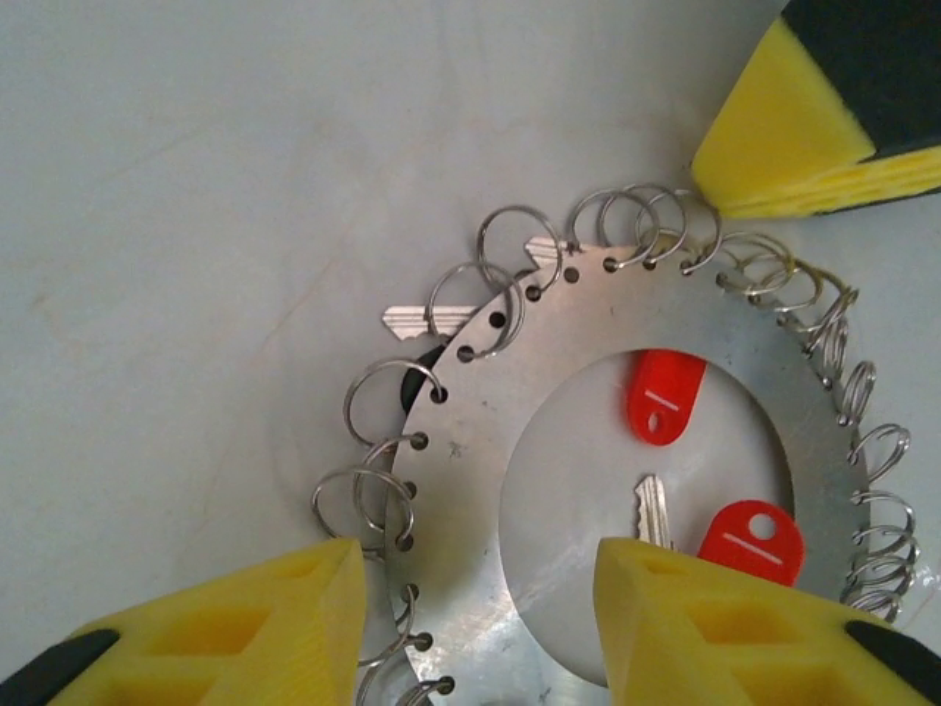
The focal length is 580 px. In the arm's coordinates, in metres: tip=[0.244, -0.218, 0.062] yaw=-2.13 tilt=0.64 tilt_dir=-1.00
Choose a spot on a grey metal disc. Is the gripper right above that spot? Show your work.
Grey metal disc: at (477, 441)
Going straight down, the gripper lands at: (424, 524)
Offset right in the image ≈ 0.013 m
Offset up in the image ≈ 0.019 m
Image right, in the arm's axes = (cos(yaw), sin(yaw)) = (cos(-2.13), sin(-2.13)) = (-0.531, -0.848)
Image up, in the arm's axes = (-sin(yaw), cos(yaw)) = (0.848, -0.531)
Move = offset right × image right + offset up × image up = 0.013 × (-0.531, -0.848) + 0.019 × (0.848, -0.531) = (0.009, -0.021) m
Target = tip + move = (0.244, -0.218) + (0.009, -0.021) = (0.253, -0.239) m
Distance to move = √(0.009² + (-0.021)²) = 0.023 m
Lined up (within 0.02 m)? 0.023 ≥ 0.02, so no
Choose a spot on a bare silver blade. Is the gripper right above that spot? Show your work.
Bare silver blade: at (650, 509)
Going straight down, the gripper lands at: (424, 524)
Offset right in the image ≈ 0.062 m
Offset up in the image ≈ -0.001 m
Image right, in the arm's axes = (cos(yaw), sin(yaw)) = (cos(-2.13), sin(-2.13)) = (-0.531, -0.848)
Image up, in the arm's axes = (-sin(yaw), cos(yaw)) = (0.848, -0.531)
Move = offset right × image right + offset up × image up = 0.062 × (-0.531, -0.848) + (-0.001) × (0.848, -0.531) = (-0.034, -0.052) m
Target = tip + move = (0.244, -0.218) + (-0.034, -0.052) = (0.210, -0.270) m
Distance to move = √((-0.034)² + (-0.052)²) = 0.062 m
Lined up (within 0.02 m)? 0.062 ≥ 0.02, so no
